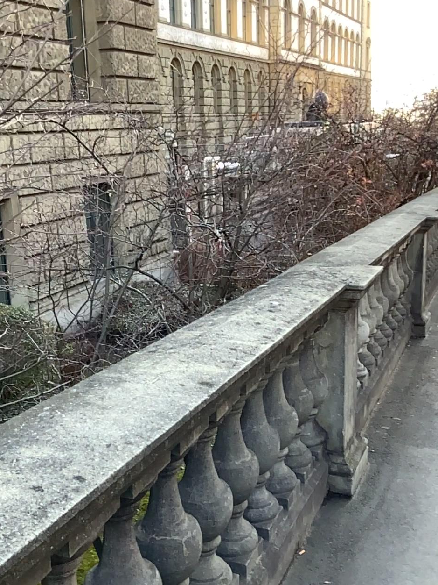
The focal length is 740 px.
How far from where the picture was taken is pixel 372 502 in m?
3.42

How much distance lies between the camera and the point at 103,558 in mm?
1661

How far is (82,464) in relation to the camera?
1339 mm

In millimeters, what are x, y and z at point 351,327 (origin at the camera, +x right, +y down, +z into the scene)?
(639, 171, 3556)

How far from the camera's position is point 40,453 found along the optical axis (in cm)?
136

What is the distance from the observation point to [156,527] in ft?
6.27

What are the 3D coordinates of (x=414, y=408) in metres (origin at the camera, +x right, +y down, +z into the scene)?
(1.23, 0.73, 4.63)

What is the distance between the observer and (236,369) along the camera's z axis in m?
1.97

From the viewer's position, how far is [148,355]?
2.04 meters

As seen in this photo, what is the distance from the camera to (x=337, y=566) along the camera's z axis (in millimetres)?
2896

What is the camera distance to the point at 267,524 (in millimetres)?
2785

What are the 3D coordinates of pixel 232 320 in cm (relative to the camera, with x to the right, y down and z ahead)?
(5, 9, 246)
